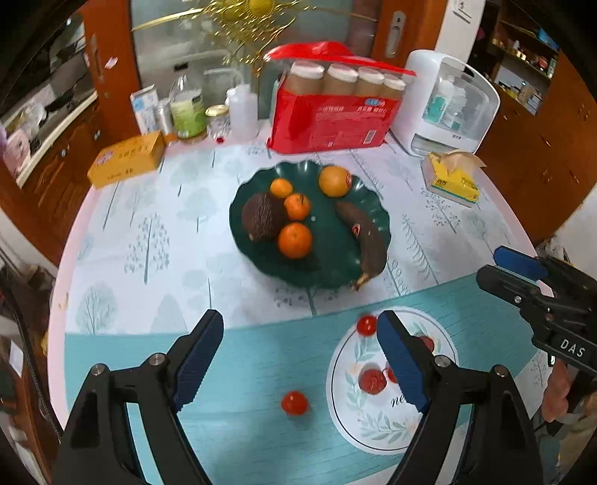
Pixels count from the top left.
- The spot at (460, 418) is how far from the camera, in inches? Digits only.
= 8.0
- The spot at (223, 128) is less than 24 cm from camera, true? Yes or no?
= no
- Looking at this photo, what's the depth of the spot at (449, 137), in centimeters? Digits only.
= 41.9
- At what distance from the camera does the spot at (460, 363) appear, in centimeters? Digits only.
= 25.0
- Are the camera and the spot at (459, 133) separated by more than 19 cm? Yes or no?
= yes
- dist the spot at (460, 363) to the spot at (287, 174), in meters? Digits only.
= 0.422
